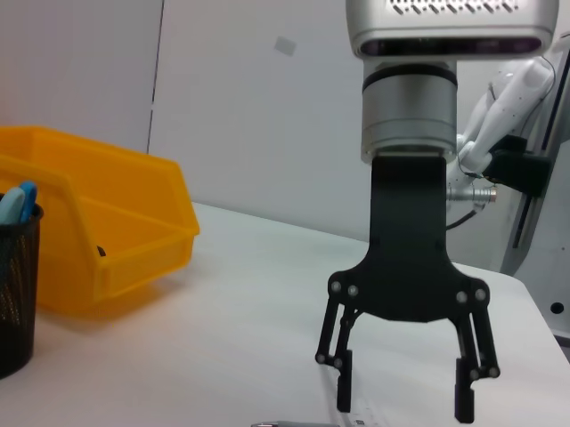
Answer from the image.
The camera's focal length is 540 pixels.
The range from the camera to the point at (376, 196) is 29.5 cm.
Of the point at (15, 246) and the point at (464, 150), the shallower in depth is the point at (15, 246).
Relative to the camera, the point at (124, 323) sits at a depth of 45.4 cm.
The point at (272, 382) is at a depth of 40.6 cm.
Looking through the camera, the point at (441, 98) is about 27.8 cm away.
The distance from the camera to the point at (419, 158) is 29.1 cm.
